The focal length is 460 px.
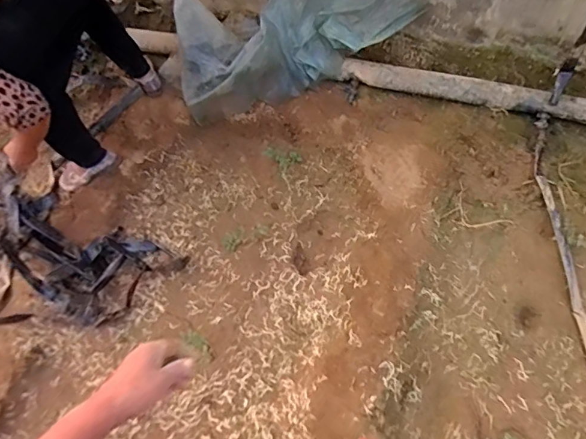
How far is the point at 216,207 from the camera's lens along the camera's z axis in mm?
1760

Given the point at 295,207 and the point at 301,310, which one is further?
the point at 295,207

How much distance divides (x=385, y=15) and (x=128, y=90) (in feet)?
3.66

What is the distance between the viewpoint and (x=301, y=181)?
1.73 m

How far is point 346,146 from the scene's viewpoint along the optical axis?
5.693 feet

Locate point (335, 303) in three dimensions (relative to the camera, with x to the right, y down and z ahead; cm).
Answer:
(14.5, 27.4, 149.0)

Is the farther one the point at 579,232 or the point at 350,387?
the point at 579,232

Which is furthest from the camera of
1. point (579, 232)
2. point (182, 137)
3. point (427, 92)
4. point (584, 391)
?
point (182, 137)

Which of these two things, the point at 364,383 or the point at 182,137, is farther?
the point at 182,137

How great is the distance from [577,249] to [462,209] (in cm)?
39.8

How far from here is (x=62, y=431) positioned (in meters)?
0.49

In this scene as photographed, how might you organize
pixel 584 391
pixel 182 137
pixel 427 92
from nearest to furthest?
1. pixel 584 391
2. pixel 427 92
3. pixel 182 137

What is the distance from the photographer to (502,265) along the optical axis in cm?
149.1

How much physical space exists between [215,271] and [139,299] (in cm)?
27.2

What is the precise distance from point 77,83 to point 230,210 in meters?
1.00

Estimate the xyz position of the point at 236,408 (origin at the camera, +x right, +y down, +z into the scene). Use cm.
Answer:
(-16.7, 57.9, 144.2)

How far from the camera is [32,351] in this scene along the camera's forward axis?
1.57 metres

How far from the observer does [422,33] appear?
1722 millimetres

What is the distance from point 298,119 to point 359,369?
0.98 metres

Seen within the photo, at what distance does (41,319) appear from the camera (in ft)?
5.27

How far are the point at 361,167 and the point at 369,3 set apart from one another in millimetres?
601

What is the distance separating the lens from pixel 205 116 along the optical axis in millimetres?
1861

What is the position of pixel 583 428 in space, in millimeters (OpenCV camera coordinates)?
(839, 604, 1262)
